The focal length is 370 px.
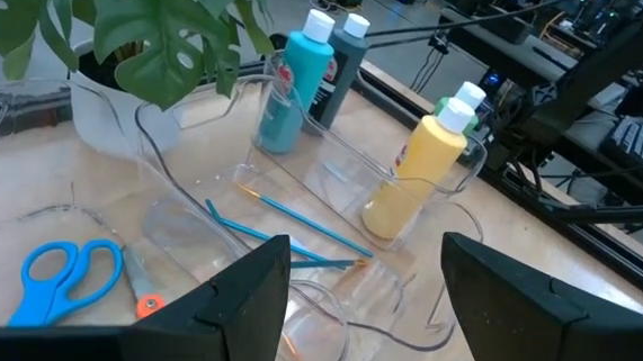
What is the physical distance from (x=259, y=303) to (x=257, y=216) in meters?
0.29

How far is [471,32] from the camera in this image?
0.94 meters

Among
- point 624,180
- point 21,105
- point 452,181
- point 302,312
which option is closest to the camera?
point 302,312

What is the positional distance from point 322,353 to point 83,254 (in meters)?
0.19

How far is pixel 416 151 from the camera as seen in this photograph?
34.2 cm

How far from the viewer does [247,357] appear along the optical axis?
0.07 meters

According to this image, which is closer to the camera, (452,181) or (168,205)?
(168,205)

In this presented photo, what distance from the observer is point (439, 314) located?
1.179 ft

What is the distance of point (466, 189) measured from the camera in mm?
575

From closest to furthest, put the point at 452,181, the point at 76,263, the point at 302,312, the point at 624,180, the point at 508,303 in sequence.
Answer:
the point at 508,303, the point at 76,263, the point at 302,312, the point at 452,181, the point at 624,180

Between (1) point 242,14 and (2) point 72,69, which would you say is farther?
(1) point 242,14

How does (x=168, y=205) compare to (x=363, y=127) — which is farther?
(x=363, y=127)

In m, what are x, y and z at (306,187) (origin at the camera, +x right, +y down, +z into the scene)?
(-0.017, 0.008, 0.426)

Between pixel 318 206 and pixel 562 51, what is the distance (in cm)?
108.9

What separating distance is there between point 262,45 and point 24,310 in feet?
0.81

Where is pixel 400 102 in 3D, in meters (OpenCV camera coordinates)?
(0.153, -0.151, 0.705)

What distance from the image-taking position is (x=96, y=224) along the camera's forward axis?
0.963 ft

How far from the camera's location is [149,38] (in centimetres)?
22.4

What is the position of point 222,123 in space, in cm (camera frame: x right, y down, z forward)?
(-12.3, -7.1, 45.6)

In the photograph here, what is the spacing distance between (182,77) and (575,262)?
0.59 meters

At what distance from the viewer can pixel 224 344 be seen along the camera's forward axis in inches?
2.33

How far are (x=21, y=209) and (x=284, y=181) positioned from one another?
233 millimetres

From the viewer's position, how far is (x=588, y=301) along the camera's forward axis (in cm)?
6.3
